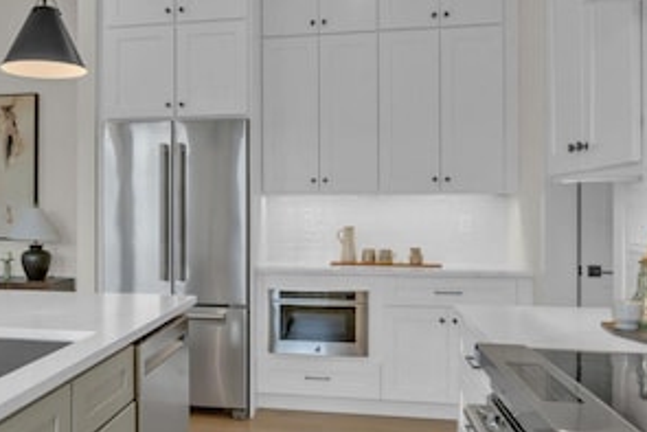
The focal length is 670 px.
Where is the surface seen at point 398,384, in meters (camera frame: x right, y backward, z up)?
(0.41, -4.23, -1.01)

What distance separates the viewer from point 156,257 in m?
4.00

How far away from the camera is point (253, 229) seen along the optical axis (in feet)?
13.6

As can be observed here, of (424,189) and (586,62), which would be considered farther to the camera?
(424,189)

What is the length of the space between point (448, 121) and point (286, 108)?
1007 millimetres

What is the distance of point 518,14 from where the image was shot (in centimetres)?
432

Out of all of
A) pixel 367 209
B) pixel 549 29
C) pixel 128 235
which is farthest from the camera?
pixel 367 209

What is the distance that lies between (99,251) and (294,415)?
1.58 metres

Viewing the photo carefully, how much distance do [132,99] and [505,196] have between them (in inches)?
97.0

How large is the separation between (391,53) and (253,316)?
6.15 ft

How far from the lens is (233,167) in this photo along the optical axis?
13.2 feet

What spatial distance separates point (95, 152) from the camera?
4.01 m

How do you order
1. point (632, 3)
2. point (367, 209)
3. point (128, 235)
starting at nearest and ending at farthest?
point (632, 3) < point (128, 235) < point (367, 209)

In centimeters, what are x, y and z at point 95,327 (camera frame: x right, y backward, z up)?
(-68, -191, -34)

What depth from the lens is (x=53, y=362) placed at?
1463 mm

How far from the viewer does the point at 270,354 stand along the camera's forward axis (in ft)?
13.9

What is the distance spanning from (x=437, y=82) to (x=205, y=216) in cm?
168

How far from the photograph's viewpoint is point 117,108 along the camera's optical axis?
158 inches

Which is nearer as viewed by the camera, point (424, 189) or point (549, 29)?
point (549, 29)

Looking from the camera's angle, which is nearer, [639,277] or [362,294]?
[639,277]

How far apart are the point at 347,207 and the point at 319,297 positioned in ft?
2.54

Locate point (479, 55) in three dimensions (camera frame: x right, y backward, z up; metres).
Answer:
(0.91, -4.38, 0.99)

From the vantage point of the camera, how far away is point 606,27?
212 cm
